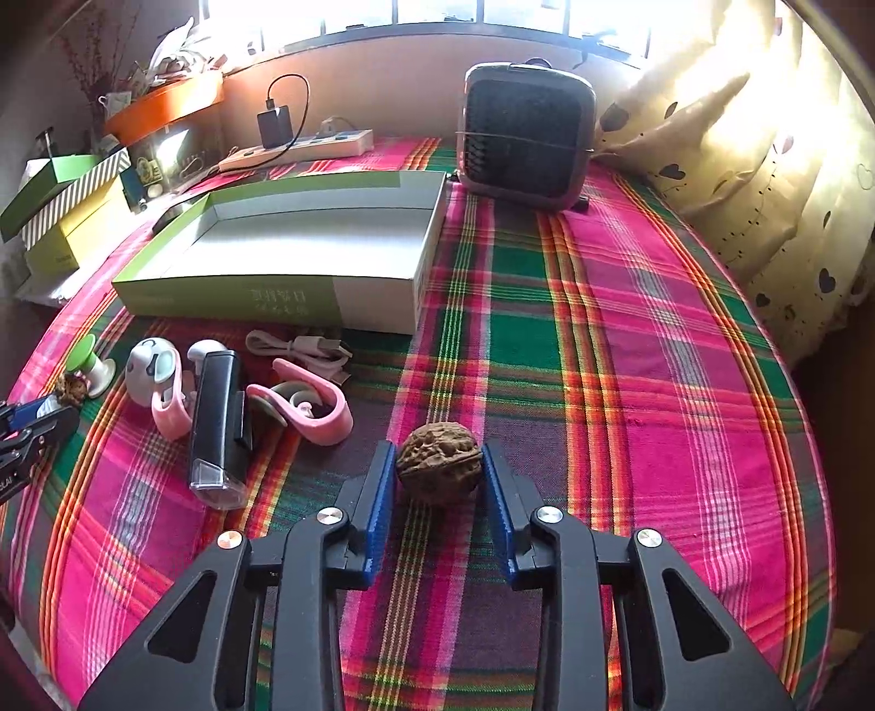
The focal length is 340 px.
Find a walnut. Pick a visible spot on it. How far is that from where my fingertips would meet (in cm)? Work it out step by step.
Where the fingertips would meet: pixel (437, 460), depth ≈ 12.9 cm
Walnut: pixel (438, 465), depth ≈ 10.5 cm
Ahead = object depth − fingertip depth = 10.5 − 12.9 = -2.4 cm
Right of the fingertips ≈ 0.0 cm
Down from the fingertips ≈ -0.5 cm
Distance = √(ahead² + right² + down²) = √((-2.4)² + 0.0² + (-0.5)²) = 2.5 cm
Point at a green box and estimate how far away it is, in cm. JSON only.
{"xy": [332, 248], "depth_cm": 22.2}
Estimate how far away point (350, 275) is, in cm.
14.2
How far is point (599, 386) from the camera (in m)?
0.151
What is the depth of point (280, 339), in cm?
16.9
